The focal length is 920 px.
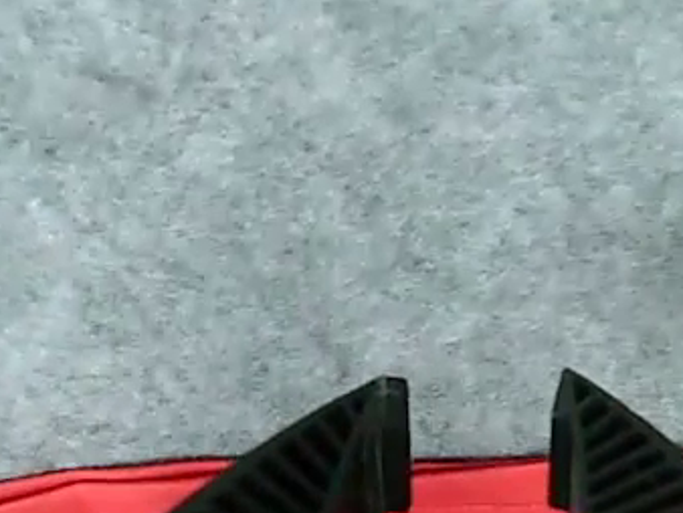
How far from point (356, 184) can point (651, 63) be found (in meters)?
0.057

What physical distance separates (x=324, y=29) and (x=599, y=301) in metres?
0.075

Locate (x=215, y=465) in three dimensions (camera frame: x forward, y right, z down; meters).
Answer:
(0.210, -0.028, 0.046)

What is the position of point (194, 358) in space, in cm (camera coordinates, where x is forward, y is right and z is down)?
(19.7, -3.0, 2.1)

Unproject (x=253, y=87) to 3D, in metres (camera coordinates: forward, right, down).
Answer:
(0.164, -0.015, -0.030)

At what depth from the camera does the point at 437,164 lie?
0.167m

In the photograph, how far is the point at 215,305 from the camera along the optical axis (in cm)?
18.9

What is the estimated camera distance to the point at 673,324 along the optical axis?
17.8 cm

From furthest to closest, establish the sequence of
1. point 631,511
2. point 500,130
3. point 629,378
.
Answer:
1. point 629,378
2. point 500,130
3. point 631,511

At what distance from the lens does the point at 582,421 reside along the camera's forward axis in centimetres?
11.8

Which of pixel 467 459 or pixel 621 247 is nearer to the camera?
pixel 621 247

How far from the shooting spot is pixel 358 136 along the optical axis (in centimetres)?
16.6

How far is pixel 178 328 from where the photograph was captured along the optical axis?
193 mm

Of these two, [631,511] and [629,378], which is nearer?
[631,511]

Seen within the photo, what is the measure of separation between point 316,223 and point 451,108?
35mm

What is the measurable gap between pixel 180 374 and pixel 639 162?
0.104 metres

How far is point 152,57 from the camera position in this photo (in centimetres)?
16.4

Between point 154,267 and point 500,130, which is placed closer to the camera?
point 500,130

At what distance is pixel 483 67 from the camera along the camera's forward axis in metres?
0.157

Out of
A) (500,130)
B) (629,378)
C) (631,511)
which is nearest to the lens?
(631,511)

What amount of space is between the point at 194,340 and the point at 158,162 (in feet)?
0.132

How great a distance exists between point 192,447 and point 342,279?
0.057 metres

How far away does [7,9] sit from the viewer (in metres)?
0.163
